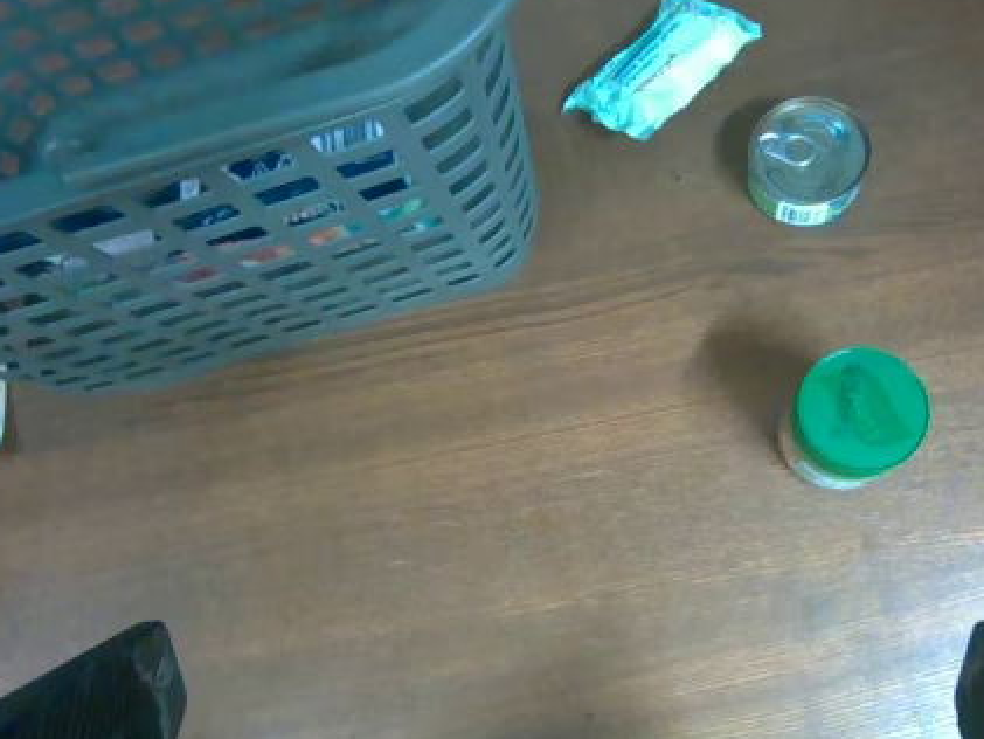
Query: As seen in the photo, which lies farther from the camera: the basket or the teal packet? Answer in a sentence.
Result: Between the teal packet and the basket, the one that lies farther from the camera is the teal packet.
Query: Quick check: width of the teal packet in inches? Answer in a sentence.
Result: The real-world width of the teal packet is close to 2.1 inches.
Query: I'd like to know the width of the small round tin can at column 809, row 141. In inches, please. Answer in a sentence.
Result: In reality, the small round tin can at column 809, row 141 is 2.9 inches wide.
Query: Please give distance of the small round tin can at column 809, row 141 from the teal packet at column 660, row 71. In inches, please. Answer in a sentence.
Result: Going straight from the small round tin can at column 809, row 141 to the teal packet at column 660, row 71 covers 4.3 inches.
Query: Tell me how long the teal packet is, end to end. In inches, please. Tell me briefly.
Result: End to end, the teal packet spans about 4.5 inches.
